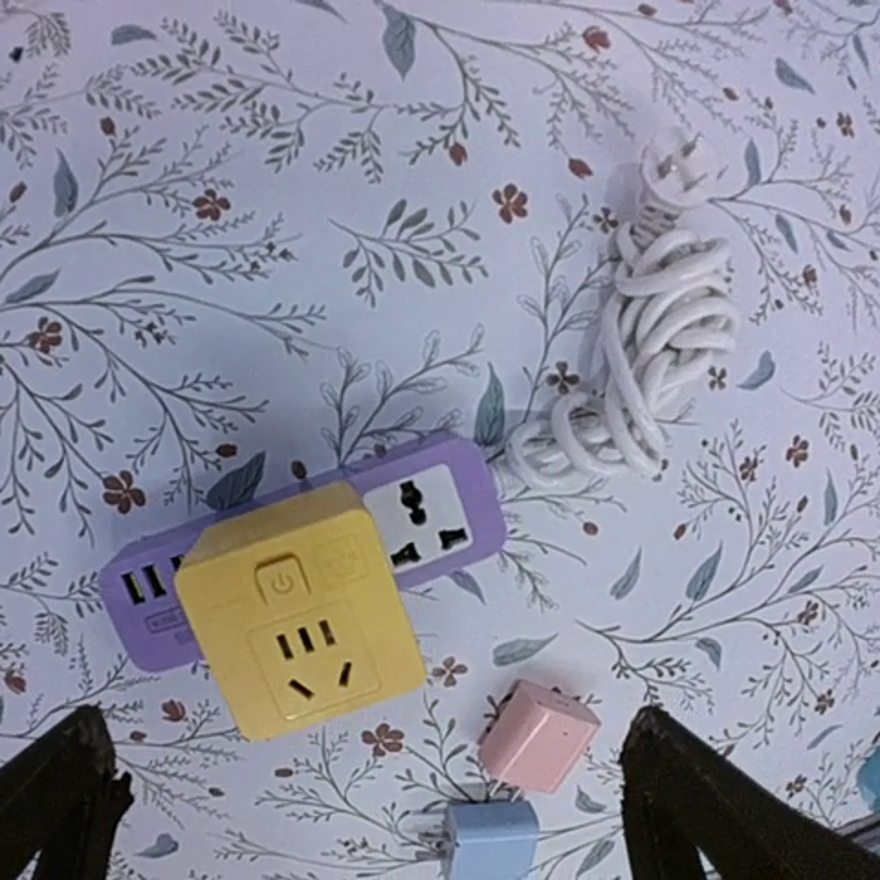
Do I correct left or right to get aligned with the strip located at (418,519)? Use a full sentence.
In the photo, the strip located at (418,519) is found to the right of the gripper.
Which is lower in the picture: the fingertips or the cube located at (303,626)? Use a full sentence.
The fingertips are lower in the picture.
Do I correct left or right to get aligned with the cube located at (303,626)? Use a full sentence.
In the photo, the cube located at (303,626) is found to the left of the gripper.
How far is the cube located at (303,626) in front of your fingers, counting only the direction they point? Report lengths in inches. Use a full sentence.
The approach-axis offset between the TCP and the cube located at (303,626) is 3 in.
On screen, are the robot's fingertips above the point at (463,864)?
Yes.
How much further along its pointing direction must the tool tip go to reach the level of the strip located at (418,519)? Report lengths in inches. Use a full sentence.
To be level with the strip located at (418,519), the gripper must still advance 5 in.
